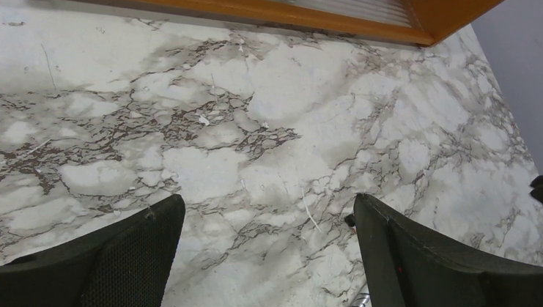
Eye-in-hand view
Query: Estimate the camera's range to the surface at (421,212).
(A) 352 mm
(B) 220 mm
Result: (A)
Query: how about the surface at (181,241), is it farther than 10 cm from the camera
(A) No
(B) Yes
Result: (B)
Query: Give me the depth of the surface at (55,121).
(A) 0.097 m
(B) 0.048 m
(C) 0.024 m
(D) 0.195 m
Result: (D)
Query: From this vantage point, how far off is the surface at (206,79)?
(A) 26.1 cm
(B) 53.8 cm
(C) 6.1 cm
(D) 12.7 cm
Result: (A)
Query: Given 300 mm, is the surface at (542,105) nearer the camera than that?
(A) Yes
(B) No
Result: (B)
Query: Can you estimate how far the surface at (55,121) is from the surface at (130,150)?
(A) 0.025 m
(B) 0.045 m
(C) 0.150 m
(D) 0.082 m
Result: (B)
